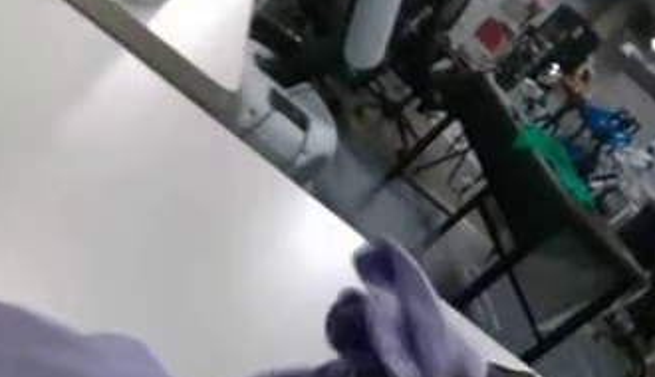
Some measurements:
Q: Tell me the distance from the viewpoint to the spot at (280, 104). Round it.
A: around 225 cm
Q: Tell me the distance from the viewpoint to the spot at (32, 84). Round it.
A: around 41 cm
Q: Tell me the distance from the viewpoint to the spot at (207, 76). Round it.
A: around 59 cm
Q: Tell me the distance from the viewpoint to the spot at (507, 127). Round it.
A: around 245 cm
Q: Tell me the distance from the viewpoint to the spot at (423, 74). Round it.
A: around 337 cm
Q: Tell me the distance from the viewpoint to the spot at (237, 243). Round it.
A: around 44 cm
